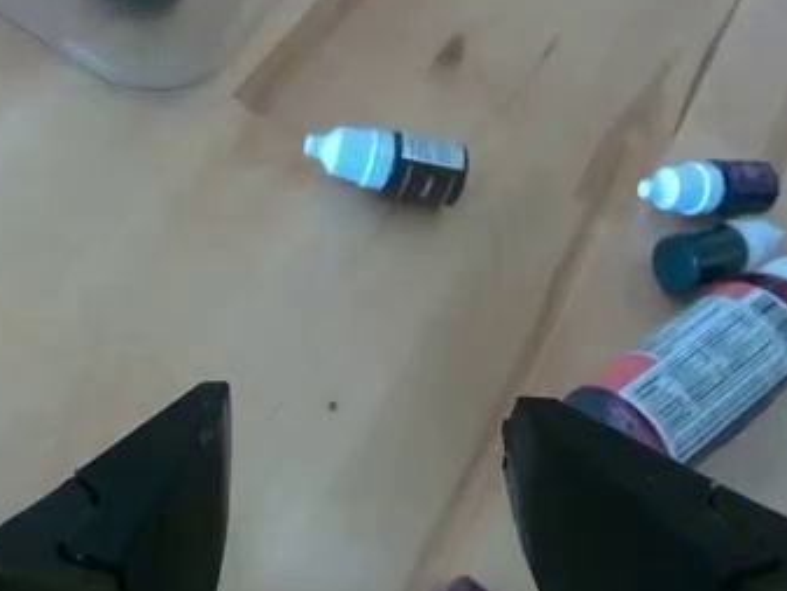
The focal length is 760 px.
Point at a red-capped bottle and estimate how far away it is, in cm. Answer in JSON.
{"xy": [687, 388], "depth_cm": 20.0}
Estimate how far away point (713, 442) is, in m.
0.203
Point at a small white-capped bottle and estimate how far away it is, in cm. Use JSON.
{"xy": [402, 164], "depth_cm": 22.2}
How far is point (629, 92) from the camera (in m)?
0.279
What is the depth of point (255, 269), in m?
0.218
